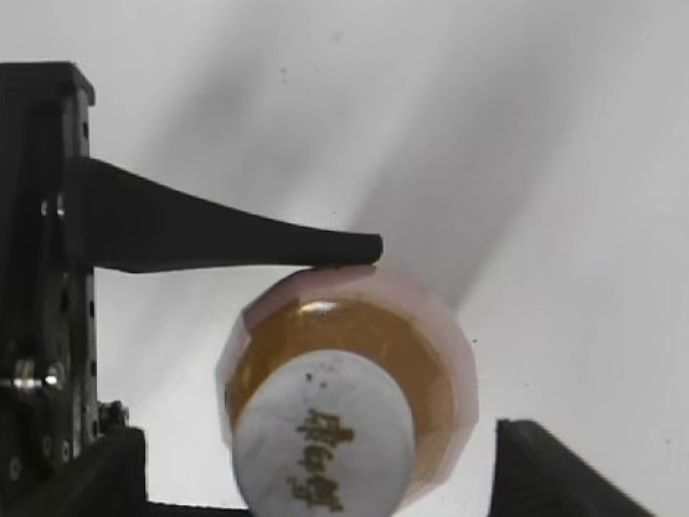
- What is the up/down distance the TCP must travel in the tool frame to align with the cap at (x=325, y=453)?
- Up 7 millimetres
